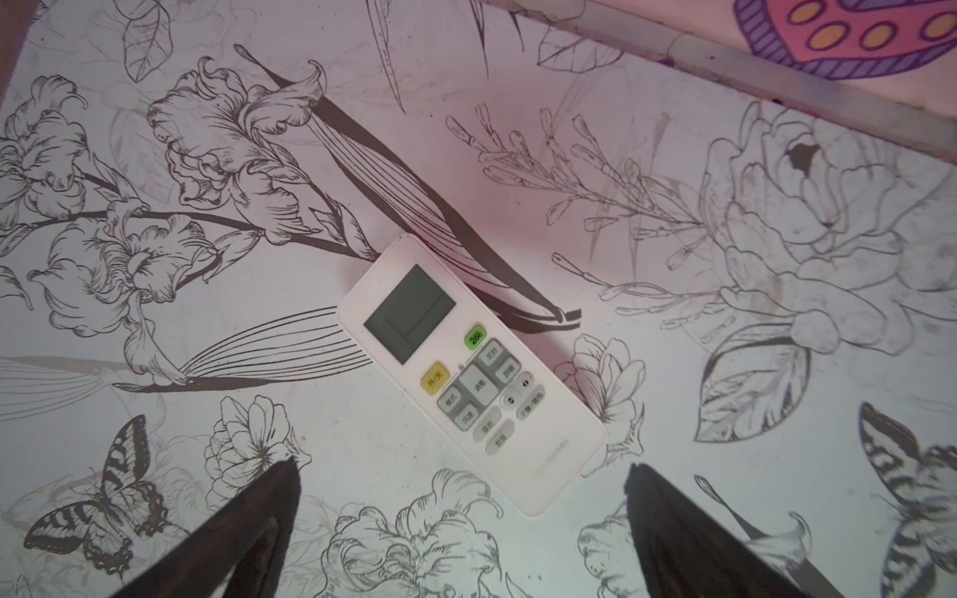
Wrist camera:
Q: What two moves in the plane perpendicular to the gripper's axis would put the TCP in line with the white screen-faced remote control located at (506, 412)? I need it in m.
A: 0.023 metres right / 0.029 metres down
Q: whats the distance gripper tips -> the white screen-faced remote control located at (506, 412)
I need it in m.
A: 0.066 metres
